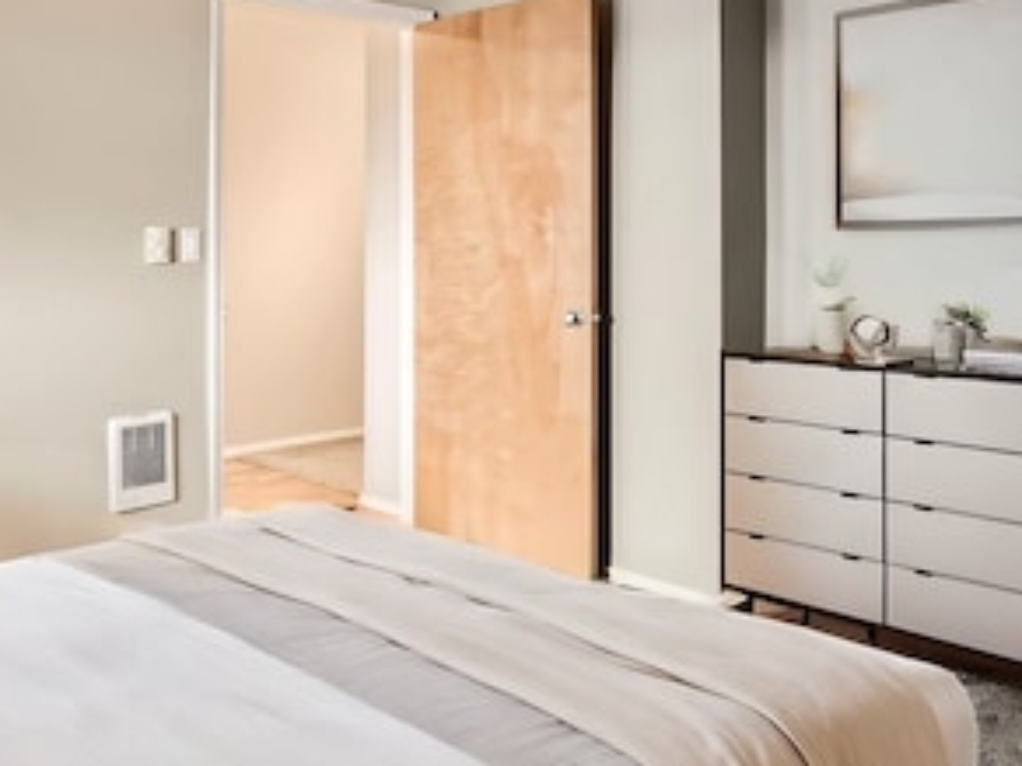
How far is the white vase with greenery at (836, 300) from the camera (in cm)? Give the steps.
Opposite edges: (833, 257), (835, 355)
Physical size: about 32.9 cm
Apparent size = sqrt((835 - 833)^2 + (355 - 257)^2) = 98 px
Focal length: about 1160 px
Depth = focal length * physical size / apparent size = 1160 * 32.9 / 98 = 389.4 cm
